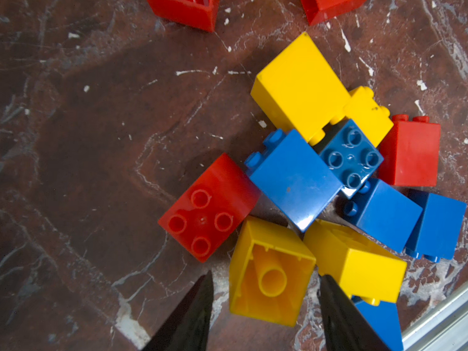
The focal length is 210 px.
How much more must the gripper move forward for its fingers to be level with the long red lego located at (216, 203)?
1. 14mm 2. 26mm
2.
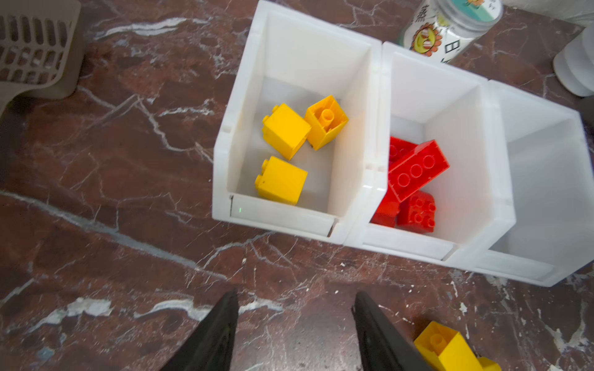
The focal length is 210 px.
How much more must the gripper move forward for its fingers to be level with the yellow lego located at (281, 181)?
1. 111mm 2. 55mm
1.
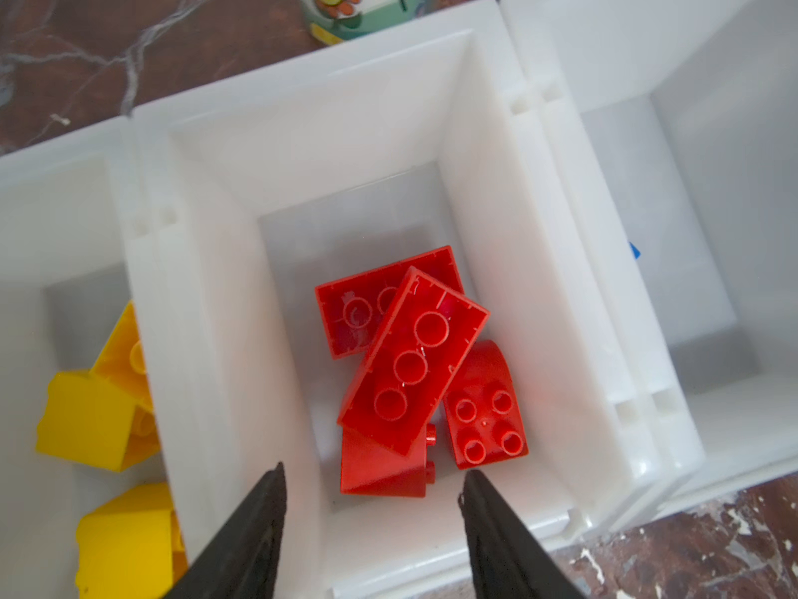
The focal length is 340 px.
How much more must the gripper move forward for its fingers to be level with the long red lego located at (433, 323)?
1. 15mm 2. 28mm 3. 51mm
3.
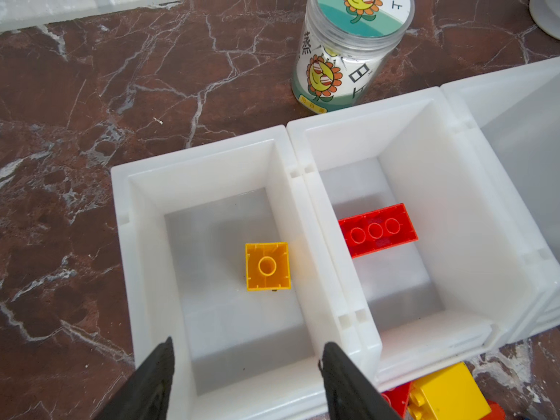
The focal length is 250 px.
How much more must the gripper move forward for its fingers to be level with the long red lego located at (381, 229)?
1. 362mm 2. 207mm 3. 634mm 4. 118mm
4.
